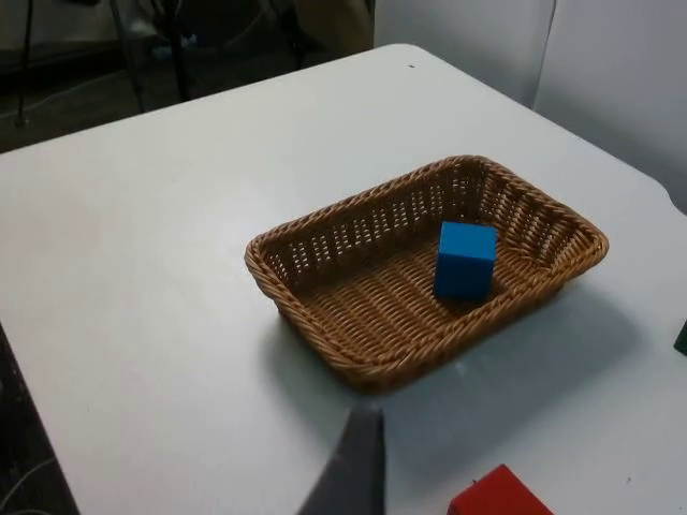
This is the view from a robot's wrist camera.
The depth of the spot at pixel (x=399, y=69) is 39.4 inches.
The z-distance from the camera to the spot at pixel (x=428, y=178) is 26.7 inches.
Depth-wise, of the spot at pixel (x=398, y=438) and the spot at pixel (x=212, y=196), the nearer is the spot at pixel (x=398, y=438).
